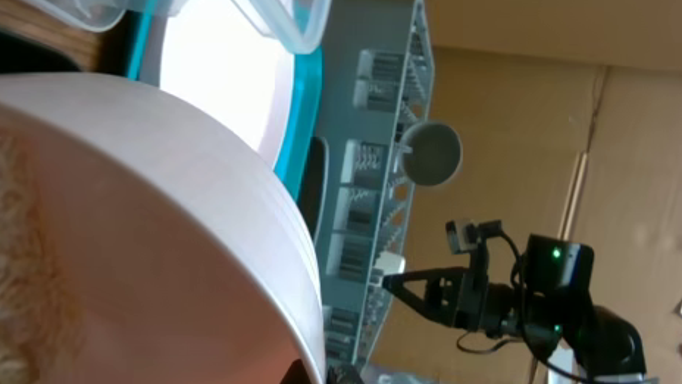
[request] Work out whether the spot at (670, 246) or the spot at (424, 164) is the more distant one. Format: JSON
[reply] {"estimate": "spot at (670, 246)"}
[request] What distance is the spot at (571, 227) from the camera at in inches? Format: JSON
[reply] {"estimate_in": 43.1}
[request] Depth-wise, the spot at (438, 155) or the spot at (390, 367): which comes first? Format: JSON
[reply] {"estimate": "spot at (438, 155)"}
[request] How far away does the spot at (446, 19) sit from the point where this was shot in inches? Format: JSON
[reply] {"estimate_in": 39.2}
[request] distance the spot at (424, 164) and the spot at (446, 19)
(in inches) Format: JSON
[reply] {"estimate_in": 12.5}
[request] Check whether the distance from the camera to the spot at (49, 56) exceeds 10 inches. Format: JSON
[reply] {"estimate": false}
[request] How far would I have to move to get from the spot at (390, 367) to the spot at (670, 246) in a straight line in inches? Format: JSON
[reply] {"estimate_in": 27.0}
